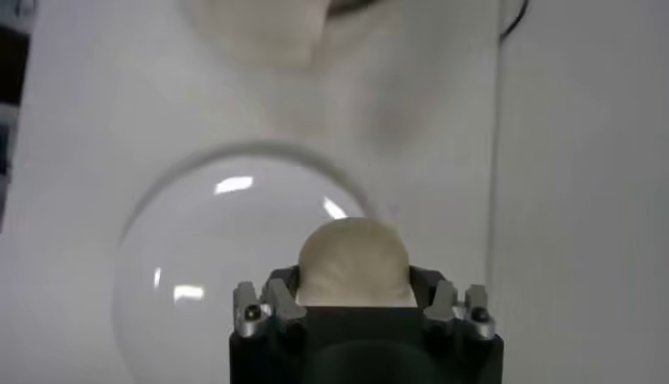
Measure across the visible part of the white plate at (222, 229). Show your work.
Actual size ≈ 29.6 cm
Opposite edges: (125, 361), (295, 162)
Apparent size = √((295 - 125)² + (361 - 162)²) = 262 px
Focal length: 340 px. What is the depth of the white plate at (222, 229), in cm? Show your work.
Distance from the camera = focal length × actual size / apparent size = 340 × 29.6 / 262 = 38.4 cm
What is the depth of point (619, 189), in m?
0.313
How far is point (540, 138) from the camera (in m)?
0.414
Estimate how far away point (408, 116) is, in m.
0.465
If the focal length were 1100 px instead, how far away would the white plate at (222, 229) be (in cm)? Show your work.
Distance from the camera = focal length × actual size / apparent size = 1100 × 29.6 / 262 = 124.3 cm
